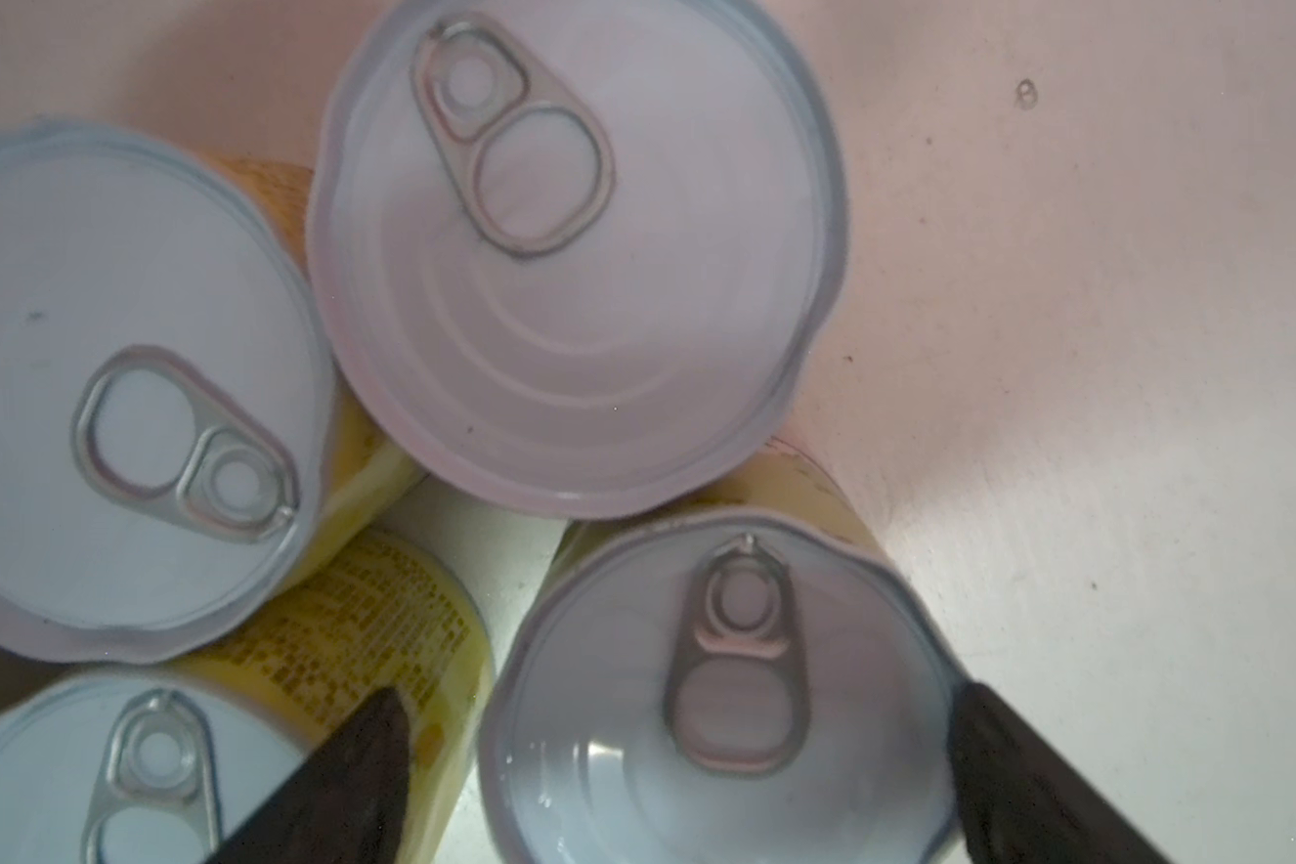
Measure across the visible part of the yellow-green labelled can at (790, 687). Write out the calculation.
Actual span ≈ 6.7 cm
Opposite edges: (495, 687), (958, 687)
Span in the image = 958 - 495 = 463 px
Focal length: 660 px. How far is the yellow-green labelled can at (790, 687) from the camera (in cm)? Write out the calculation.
Depth = focal length * actual span / span in the image = 660 * 6.7 / 463 = 9.6 cm
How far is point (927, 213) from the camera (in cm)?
14.9
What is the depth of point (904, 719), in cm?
9.5
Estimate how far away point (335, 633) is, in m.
0.12
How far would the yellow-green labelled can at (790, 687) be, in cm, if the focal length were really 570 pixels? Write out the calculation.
Depth = focal length * actual span / span in the image = 570 * 6.7 / 463 = 8.2 cm
